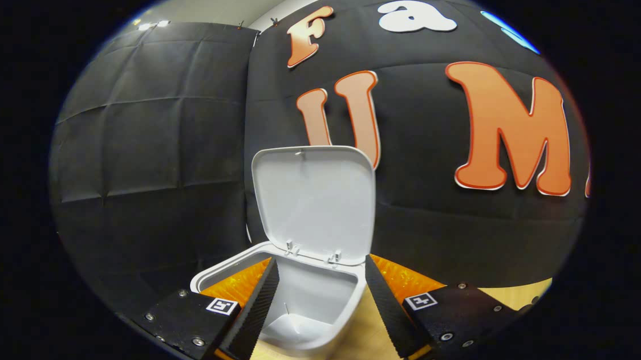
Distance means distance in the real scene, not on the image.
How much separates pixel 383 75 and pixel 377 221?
45.8 centimetres

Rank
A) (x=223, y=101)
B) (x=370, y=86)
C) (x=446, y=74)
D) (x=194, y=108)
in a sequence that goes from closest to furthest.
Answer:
(x=446, y=74) < (x=370, y=86) < (x=194, y=108) < (x=223, y=101)

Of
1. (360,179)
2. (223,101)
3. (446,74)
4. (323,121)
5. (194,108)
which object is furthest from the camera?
(223,101)

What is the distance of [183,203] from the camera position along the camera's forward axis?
65.3 cm

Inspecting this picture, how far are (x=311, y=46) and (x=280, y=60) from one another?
16.2 cm

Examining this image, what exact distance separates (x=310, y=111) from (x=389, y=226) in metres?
0.468

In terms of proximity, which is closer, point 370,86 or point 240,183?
point 370,86

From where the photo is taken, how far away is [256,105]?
0.699m

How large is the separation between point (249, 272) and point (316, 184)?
0.164m

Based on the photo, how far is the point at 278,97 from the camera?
0.639 m

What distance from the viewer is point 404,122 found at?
1.241ft

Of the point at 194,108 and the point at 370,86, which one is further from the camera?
the point at 194,108

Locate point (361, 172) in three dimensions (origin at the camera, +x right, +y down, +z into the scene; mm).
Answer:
(50, -10, 217)

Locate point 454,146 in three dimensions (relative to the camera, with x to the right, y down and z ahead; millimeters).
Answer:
(292, -84, 311)

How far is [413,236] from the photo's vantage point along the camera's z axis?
429 mm

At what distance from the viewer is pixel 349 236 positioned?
0.795 feet

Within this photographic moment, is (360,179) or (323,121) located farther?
(323,121)

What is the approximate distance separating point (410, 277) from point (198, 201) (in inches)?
32.57

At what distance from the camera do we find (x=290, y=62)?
0.561 m

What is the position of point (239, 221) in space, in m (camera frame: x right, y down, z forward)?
(-0.355, 0.207, 0.726)

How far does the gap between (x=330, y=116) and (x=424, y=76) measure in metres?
0.302

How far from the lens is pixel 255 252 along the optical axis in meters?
0.280

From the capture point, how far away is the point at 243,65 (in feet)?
2.222
